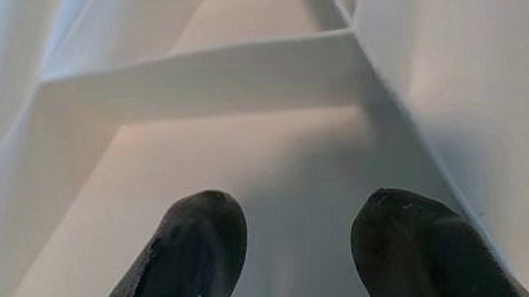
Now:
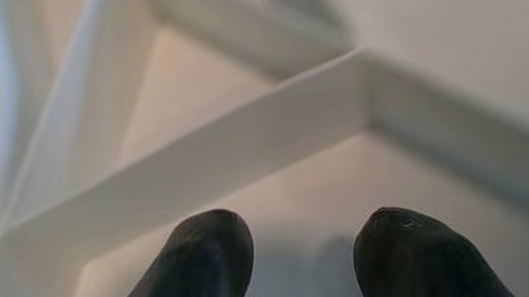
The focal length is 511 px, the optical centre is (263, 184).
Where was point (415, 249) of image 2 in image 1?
on the gripper
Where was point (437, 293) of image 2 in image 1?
on the gripper
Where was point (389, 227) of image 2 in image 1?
on the gripper
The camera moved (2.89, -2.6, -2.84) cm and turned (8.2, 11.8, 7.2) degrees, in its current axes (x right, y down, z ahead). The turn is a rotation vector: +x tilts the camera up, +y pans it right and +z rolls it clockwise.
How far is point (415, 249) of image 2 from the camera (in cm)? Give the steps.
Same point in image 1: it moves with the camera, so can't triangulate
Depth by eye ≈ 7.7 cm
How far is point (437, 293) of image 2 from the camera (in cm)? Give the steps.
Same point in image 1: it moves with the camera, so can't triangulate
Depth by eye ≈ 6.8 cm
